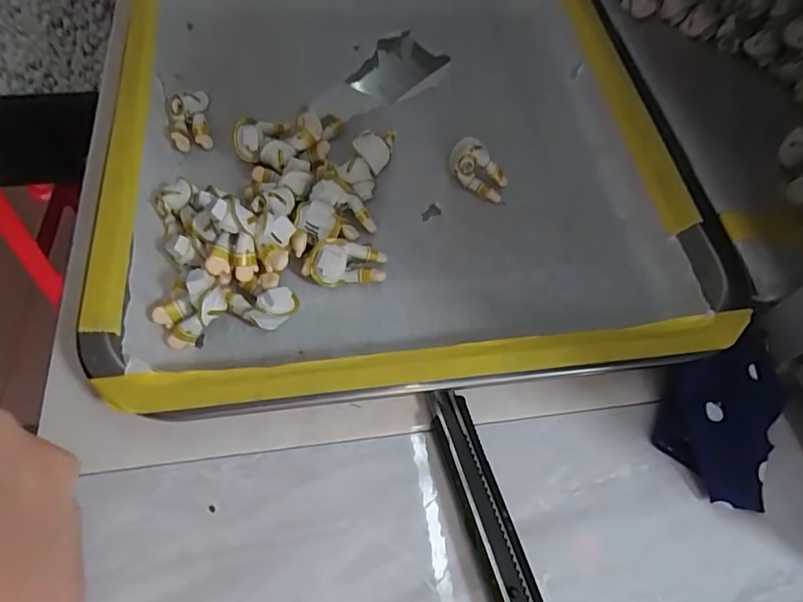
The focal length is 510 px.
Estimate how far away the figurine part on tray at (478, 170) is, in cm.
24.0
